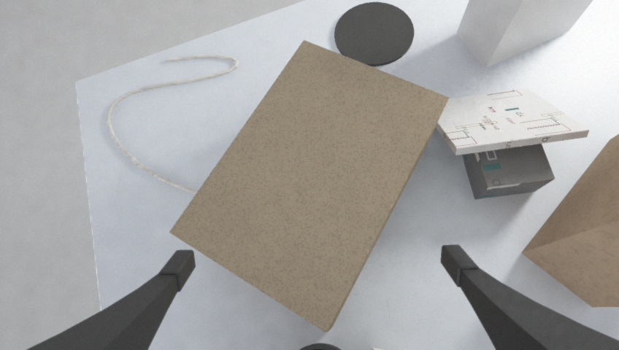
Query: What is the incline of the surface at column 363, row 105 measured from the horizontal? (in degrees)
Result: About 0°
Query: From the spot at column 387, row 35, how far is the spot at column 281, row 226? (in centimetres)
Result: About 27.0cm
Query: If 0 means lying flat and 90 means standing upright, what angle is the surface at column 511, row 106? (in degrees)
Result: About 34°
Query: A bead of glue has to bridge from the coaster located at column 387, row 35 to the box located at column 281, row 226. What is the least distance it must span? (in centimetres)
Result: About 5.8cm
